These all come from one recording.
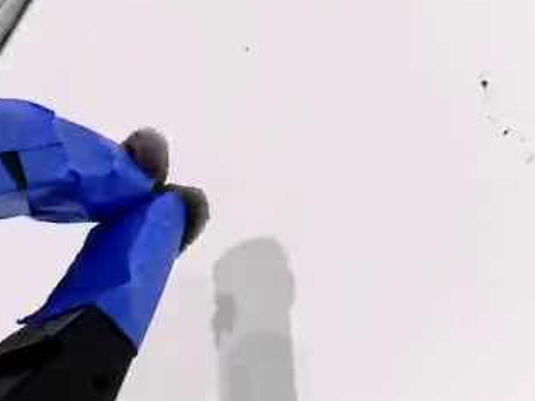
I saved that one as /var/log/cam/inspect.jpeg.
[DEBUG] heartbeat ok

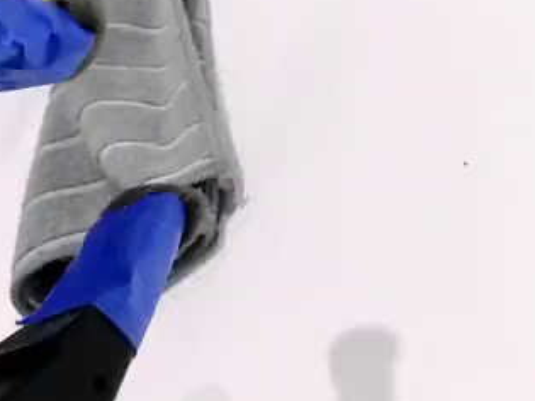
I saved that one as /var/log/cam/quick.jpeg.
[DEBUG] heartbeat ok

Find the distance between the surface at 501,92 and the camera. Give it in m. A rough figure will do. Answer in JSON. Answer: {"value_m": 0.19}
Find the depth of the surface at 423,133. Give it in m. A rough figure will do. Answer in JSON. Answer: {"value_m": 0.20}
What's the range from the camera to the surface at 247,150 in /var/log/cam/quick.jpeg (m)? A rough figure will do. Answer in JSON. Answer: {"value_m": 0.25}
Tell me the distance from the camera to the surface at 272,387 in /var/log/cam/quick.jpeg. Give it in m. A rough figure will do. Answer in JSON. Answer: {"value_m": 0.20}
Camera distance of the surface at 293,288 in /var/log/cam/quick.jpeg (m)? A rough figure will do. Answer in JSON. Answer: {"value_m": 0.21}
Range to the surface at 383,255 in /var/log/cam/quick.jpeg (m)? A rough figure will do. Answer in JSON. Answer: {"value_m": 0.19}
